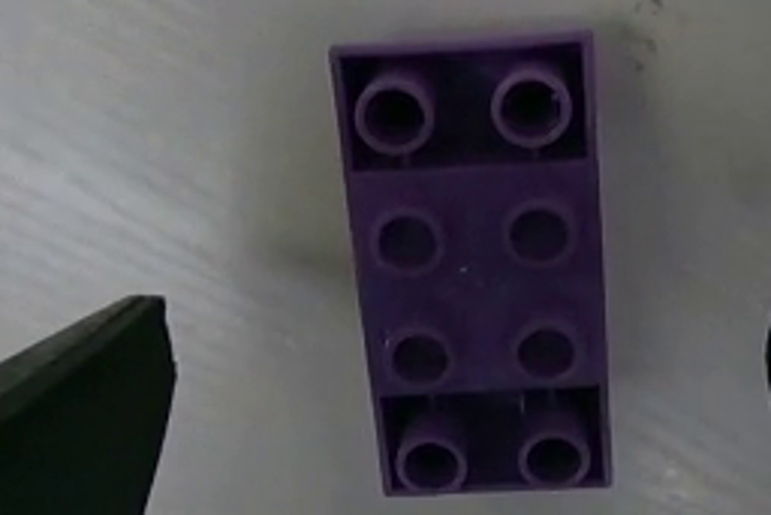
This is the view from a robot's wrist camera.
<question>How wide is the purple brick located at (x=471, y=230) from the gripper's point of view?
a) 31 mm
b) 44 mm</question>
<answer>a</answer>
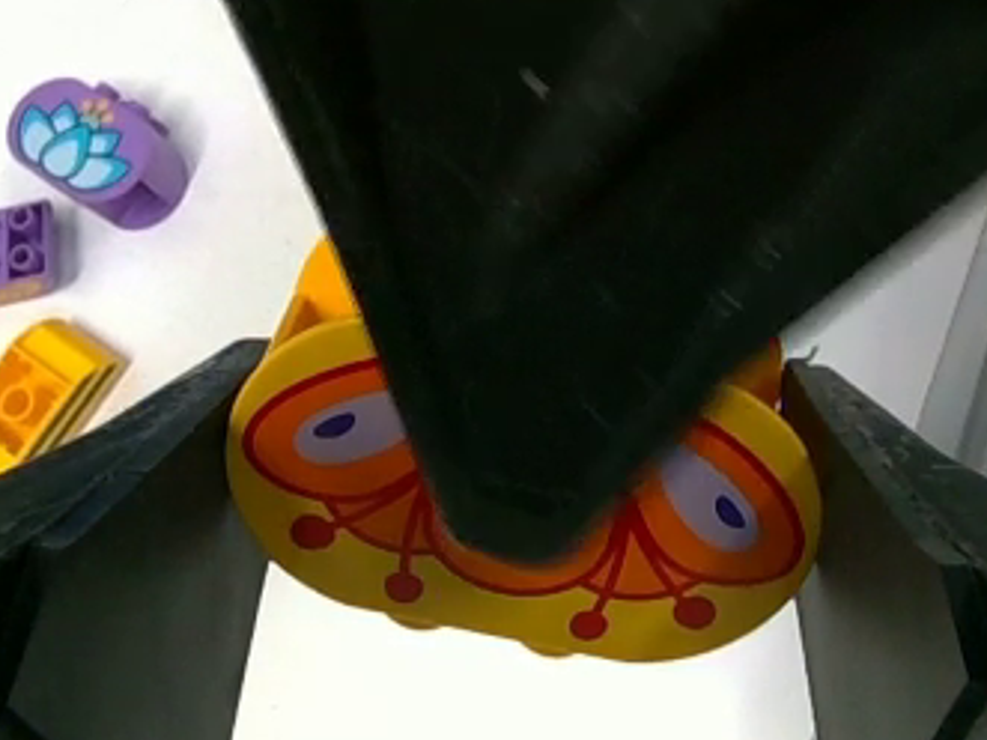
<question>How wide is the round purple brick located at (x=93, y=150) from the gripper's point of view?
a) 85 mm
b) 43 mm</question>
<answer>b</answer>
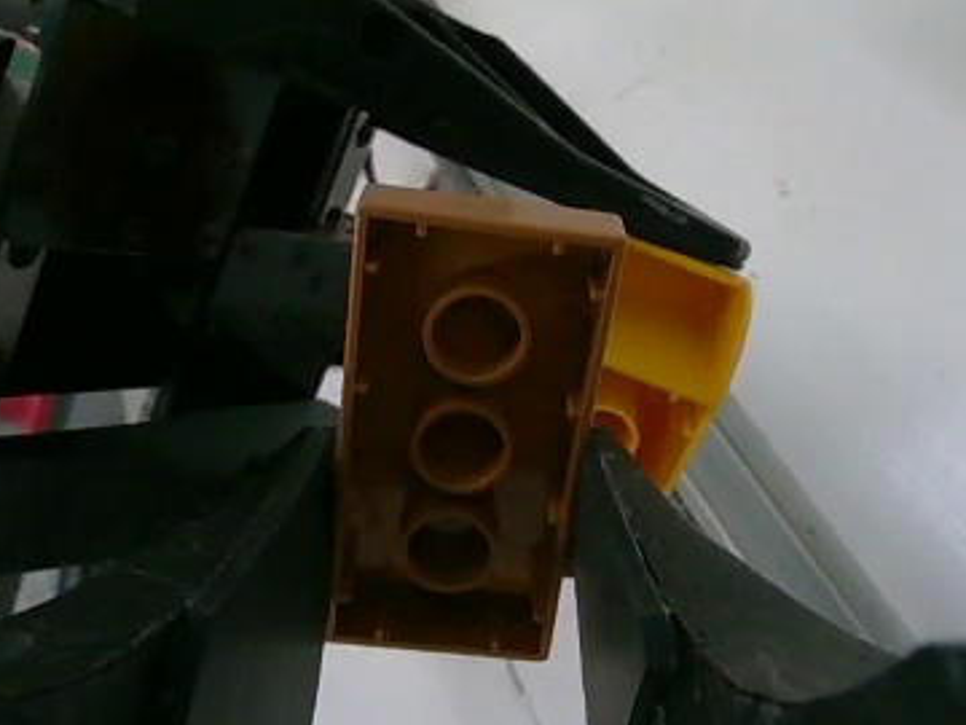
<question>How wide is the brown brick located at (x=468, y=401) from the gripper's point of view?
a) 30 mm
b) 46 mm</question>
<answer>a</answer>
